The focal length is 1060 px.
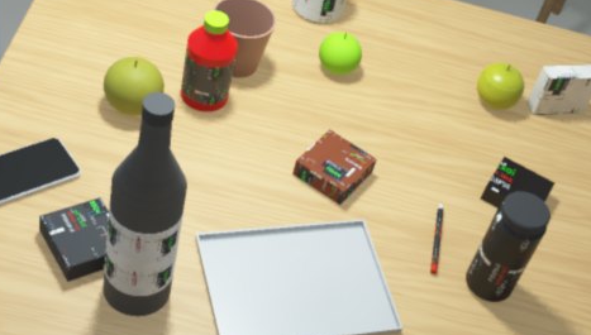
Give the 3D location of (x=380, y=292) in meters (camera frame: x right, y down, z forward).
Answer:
(0.103, 0.152, 1.289)

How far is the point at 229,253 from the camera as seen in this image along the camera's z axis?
1289 millimetres

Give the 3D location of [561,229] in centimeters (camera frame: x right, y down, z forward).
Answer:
(35.9, 8.4, 141.8)

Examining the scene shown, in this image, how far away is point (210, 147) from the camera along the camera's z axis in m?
1.40

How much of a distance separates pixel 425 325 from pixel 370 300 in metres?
0.07

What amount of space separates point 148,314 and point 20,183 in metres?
0.23

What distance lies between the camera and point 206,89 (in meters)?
1.41

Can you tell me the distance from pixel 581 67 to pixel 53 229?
0.79 metres

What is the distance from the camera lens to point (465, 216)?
1.40m

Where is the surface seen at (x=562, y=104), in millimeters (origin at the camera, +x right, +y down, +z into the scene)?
(396, -94, 1559)

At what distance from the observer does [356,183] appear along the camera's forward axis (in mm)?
1384

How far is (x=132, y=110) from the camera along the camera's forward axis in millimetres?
1383

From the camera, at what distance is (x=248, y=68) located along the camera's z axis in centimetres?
149.0

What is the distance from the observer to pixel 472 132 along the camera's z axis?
151.5 cm

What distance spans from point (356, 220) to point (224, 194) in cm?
16.9

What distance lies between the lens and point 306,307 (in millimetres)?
1255
